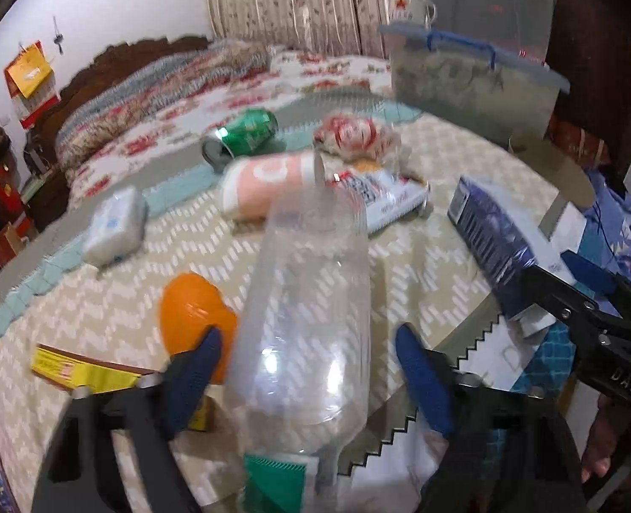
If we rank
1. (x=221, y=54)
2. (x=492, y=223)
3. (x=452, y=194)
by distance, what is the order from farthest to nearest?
1. (x=221, y=54)
2. (x=452, y=194)
3. (x=492, y=223)

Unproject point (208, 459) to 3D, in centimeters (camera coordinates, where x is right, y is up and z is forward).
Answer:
(-6.0, -11.5, 10.5)

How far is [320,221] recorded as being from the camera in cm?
13.6

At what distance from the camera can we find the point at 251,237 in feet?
0.71

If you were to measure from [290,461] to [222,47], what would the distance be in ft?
6.96

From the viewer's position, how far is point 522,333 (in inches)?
5.52

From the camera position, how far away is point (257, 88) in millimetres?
937

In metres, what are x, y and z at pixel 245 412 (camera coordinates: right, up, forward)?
(-0.026, -0.058, 0.082)

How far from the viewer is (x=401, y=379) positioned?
0.13 metres

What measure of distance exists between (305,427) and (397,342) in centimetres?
5.4

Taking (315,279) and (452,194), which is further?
(452,194)

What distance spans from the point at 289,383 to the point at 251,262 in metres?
0.13

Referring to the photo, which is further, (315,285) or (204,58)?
(204,58)

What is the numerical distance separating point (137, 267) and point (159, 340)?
88mm

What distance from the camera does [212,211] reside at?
0.25 m

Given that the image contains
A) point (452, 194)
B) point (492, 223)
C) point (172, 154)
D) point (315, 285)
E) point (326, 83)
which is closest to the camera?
point (315, 285)

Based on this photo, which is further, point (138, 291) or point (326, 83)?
point (326, 83)

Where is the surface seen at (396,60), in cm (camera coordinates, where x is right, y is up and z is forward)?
(19.9, 47.7, 47.6)

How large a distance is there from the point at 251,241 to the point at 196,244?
5.4cm

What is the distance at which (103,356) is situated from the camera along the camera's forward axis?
0.473 feet

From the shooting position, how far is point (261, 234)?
21.9 centimetres

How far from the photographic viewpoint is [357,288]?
114 millimetres

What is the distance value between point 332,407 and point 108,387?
9.9 cm
